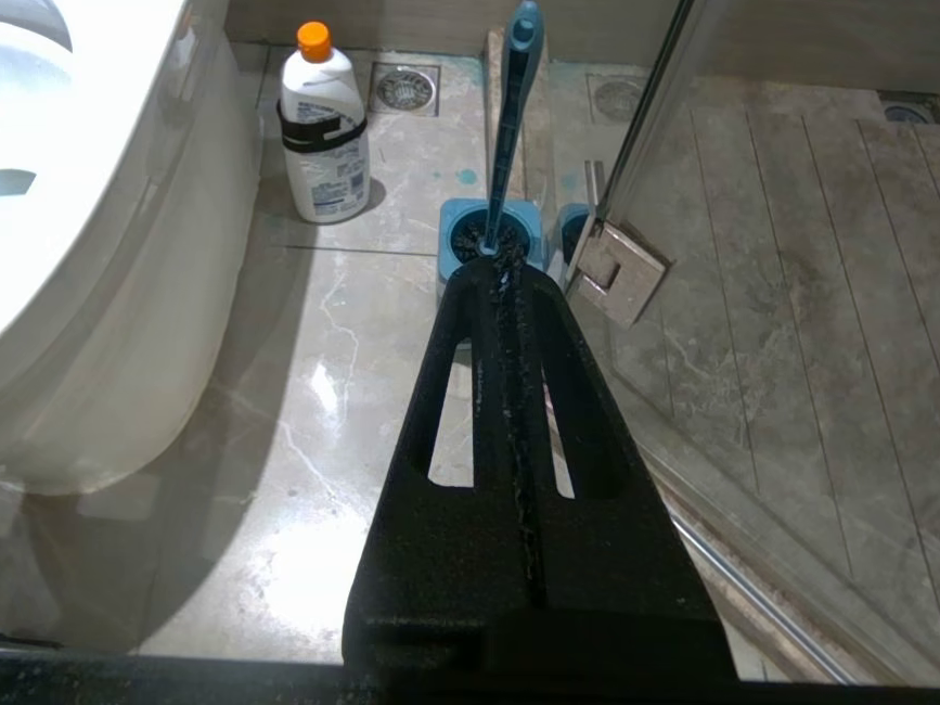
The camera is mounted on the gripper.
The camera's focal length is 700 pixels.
I'm wondering whether the cleaner is less wide than 5 centimeters. (Y/N) N
Distance of the cleaner from the lens in centimeters? Use a full sentence. Looking through the camera, the cleaner is about 67.7 centimeters away.
